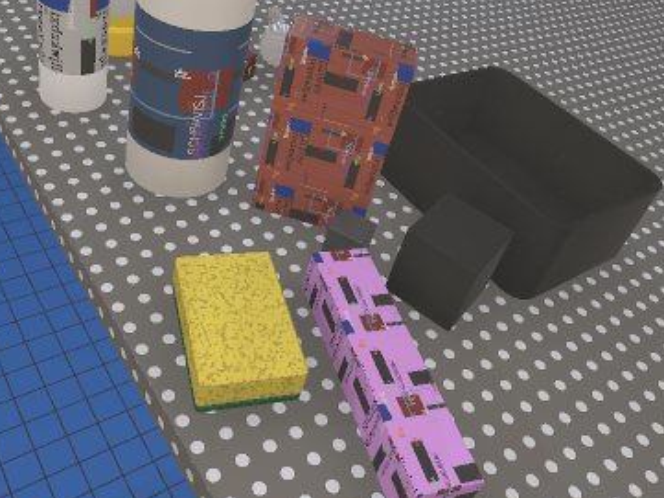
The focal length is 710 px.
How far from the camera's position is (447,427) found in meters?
0.435

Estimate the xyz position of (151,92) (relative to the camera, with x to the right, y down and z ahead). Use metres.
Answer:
(-0.135, -0.117, 0.514)

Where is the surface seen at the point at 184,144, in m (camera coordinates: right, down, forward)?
(-0.115, -0.082, 0.541)

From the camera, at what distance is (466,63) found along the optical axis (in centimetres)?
87.9

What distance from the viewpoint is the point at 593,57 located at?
0.978 metres

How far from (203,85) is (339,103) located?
101 mm

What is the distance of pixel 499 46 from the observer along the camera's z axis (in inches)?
36.90

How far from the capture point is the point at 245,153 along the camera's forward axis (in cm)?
64.2

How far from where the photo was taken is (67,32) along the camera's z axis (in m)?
0.570

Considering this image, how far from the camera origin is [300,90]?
509mm

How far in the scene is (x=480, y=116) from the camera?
74.2 cm
